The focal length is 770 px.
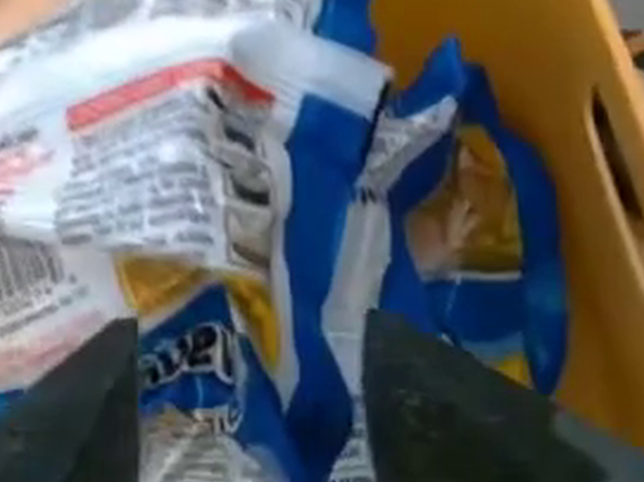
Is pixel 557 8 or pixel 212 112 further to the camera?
pixel 557 8

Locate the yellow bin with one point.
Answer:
[604,229]

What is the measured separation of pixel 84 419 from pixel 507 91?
5.95 inches

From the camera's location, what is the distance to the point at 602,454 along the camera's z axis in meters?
0.071

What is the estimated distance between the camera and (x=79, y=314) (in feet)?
0.434

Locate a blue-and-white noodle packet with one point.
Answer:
(105, 229)

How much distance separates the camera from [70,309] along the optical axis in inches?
5.22

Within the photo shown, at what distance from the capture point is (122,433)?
82 millimetres

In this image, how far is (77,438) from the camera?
6.7 cm

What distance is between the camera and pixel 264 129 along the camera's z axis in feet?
0.454

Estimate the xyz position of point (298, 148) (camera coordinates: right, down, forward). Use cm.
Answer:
(-0.5, -1.7, 14.1)

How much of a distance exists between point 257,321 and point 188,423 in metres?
0.024

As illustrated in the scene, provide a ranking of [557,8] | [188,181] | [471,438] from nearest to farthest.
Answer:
[471,438], [188,181], [557,8]

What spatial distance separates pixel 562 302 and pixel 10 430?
0.496ft

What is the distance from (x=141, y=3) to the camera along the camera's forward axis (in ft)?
0.501

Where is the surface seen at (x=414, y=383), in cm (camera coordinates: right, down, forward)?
(1.0, 1.6, 8.9)

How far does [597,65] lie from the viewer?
164 mm

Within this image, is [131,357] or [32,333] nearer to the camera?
[131,357]

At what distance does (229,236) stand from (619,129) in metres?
0.080
